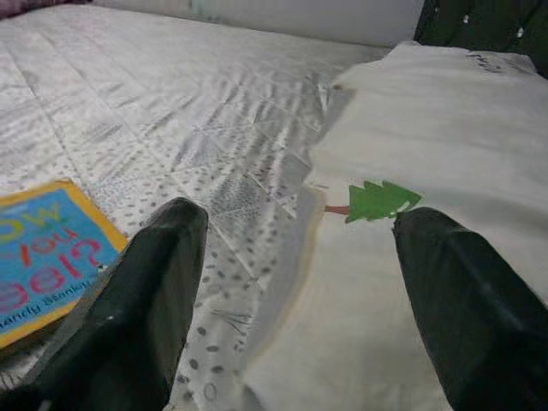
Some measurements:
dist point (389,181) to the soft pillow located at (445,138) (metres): 0.065
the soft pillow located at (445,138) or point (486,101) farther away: point (486,101)
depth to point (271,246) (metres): 0.370
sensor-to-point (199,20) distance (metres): 1.363
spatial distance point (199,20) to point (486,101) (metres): 1.323
